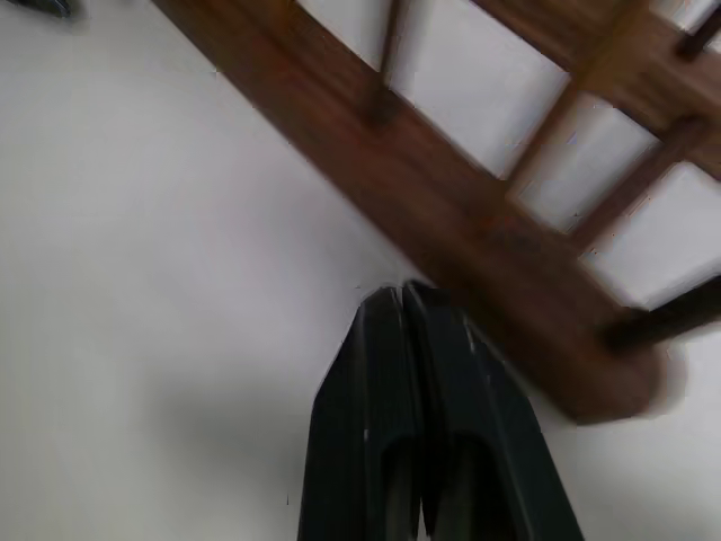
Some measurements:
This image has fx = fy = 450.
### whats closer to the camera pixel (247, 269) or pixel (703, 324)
pixel (703, 324)

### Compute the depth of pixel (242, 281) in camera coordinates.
107 mm

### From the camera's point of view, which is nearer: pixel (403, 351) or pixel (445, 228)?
pixel (403, 351)

